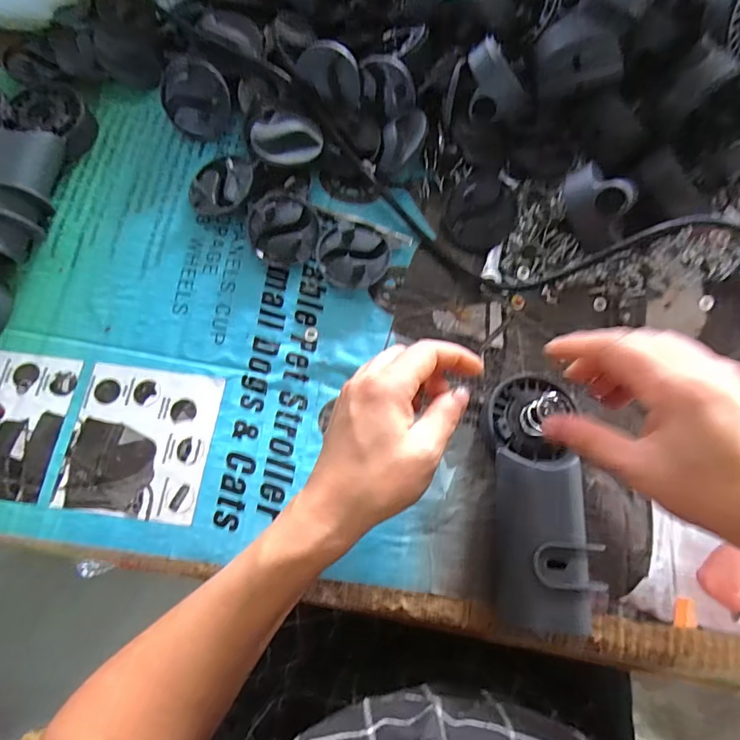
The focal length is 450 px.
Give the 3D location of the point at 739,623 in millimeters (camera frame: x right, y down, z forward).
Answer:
(247, 169, 300)

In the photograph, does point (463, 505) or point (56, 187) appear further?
point (56, 187)

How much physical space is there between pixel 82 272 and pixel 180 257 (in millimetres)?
79

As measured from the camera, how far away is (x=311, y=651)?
37.6 centimetres

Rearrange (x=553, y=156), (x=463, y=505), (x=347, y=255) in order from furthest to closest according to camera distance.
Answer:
(x=553, y=156)
(x=347, y=255)
(x=463, y=505)

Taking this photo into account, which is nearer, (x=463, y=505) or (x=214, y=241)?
(x=463, y=505)

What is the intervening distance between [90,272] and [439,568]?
1.144 ft

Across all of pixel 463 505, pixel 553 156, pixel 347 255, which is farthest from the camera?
pixel 553 156

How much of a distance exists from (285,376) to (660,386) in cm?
23.8

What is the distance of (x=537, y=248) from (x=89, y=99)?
1.321ft

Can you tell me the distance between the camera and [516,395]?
0.325 meters

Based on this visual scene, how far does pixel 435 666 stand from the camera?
362 millimetres

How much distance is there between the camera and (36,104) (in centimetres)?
37.6

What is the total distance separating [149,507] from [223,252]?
7.86 inches

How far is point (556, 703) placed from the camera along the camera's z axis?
0.363m

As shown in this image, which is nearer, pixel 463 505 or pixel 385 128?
pixel 463 505

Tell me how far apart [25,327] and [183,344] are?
4.82 inches

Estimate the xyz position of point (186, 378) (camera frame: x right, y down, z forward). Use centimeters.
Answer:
(-13.7, 0.6, 33.7)

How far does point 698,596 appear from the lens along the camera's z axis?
0.303m

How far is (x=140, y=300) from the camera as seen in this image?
351 mm

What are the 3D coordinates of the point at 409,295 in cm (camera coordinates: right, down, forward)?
(3.2, -5.9, 35.8)

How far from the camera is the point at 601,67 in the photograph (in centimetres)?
34.8

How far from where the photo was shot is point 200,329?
34.7 centimetres
